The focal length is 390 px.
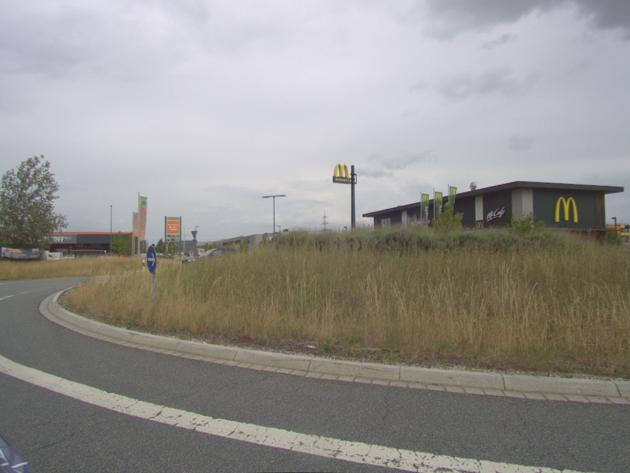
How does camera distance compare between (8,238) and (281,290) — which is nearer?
(281,290)

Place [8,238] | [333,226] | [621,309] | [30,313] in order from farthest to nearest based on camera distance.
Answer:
[8,238] → [333,226] → [30,313] → [621,309]

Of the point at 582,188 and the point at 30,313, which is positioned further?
the point at 582,188

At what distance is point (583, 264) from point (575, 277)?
1.78m

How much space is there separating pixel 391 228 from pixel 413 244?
293 centimetres

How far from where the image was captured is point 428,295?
759 cm

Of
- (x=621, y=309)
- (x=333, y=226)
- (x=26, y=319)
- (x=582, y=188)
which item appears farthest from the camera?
(x=582, y=188)

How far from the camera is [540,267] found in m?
8.23

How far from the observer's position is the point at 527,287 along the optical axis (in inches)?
316

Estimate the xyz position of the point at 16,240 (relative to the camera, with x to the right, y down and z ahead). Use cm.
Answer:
(-3047, 37, 3889)

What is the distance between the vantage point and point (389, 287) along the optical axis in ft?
26.4

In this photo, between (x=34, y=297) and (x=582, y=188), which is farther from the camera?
(x=582, y=188)

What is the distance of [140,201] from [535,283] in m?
54.0

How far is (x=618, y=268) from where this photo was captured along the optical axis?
890cm

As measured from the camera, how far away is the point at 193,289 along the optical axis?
946cm

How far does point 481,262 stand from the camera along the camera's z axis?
9.49 metres

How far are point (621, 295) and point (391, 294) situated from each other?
12.8 ft

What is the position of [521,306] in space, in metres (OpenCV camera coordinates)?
(3.55, 1.17, 6.92)

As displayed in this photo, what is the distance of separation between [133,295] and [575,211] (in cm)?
5434

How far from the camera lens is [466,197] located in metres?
53.8

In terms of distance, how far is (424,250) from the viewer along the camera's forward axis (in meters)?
11.7

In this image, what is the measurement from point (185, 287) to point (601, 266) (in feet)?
32.4

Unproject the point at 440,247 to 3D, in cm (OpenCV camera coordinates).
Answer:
(315, 26, 1001)
